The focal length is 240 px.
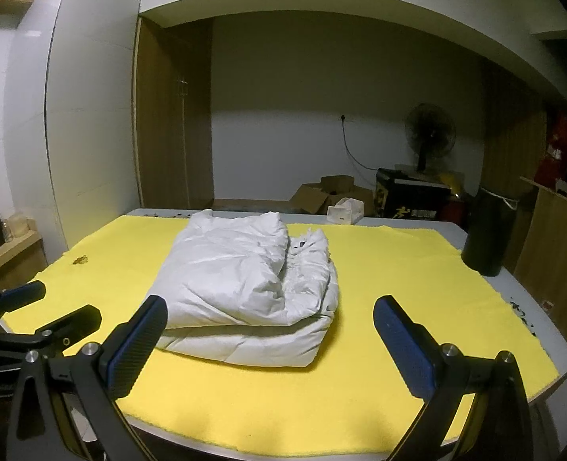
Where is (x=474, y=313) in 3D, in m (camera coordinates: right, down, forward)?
(0.382, 0.162, 0.352)

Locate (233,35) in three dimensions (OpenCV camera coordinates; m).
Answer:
(-0.425, -1.768, 1.642)

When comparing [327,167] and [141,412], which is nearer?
[141,412]

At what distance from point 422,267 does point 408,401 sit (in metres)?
0.364

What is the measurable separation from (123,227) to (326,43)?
202.4 centimetres

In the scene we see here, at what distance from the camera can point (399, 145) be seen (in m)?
1.826

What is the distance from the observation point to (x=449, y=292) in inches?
16.65

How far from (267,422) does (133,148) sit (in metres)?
1.213

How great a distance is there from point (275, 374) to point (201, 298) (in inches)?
5.77

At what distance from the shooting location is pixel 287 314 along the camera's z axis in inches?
11.25

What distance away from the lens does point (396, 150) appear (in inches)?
72.71

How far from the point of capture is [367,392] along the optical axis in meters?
0.255

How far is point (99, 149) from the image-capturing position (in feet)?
2.417

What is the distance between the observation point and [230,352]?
28.9cm

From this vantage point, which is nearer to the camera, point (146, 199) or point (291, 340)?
point (291, 340)

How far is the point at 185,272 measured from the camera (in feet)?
1.096

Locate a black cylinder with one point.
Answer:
[487, 231]

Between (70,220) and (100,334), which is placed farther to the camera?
(70,220)
